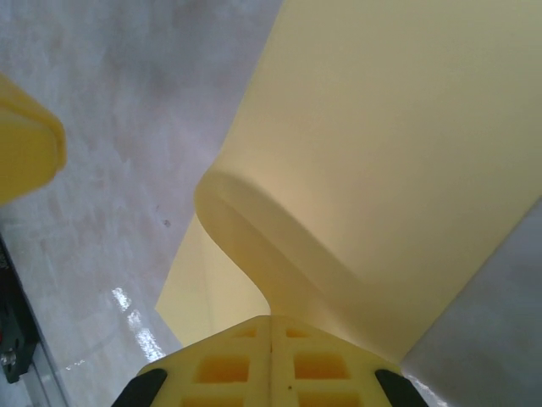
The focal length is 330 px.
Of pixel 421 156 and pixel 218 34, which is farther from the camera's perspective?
pixel 218 34

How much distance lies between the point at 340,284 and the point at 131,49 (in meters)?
0.152

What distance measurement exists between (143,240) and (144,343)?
0.054 meters

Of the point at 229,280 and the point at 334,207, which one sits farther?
the point at 229,280

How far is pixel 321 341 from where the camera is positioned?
0.243 ft

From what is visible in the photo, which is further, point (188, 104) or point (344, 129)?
point (188, 104)

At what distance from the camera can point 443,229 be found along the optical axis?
3.46 inches

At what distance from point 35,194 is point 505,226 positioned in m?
0.288

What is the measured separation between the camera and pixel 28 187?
0.077 meters

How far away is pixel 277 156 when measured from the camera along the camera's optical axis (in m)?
0.118

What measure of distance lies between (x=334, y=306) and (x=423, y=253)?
0.108ft

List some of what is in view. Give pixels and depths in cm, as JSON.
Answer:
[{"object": "curled paper", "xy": [398, 170], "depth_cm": 9.4}]

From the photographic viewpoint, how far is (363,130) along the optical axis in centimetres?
9.9

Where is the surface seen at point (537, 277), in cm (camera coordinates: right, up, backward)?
(6.2, -1.6, -7.7)

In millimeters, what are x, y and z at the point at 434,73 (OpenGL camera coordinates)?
(43, 36, -88)

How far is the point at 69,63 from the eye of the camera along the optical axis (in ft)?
0.678

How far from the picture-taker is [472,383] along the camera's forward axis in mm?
85

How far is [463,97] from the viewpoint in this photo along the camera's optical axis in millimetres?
84
